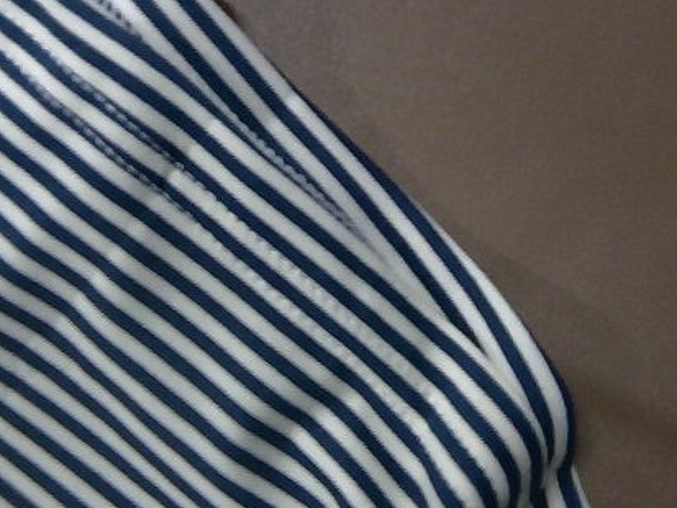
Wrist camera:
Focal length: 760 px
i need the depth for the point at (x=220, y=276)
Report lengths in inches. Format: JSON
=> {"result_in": 6.3}
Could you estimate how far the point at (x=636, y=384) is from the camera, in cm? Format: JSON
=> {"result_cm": 15.7}
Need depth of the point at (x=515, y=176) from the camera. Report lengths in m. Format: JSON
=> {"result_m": 0.158}
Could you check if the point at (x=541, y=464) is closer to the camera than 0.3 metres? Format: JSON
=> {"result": true}
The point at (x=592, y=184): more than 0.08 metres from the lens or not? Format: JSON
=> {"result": true}
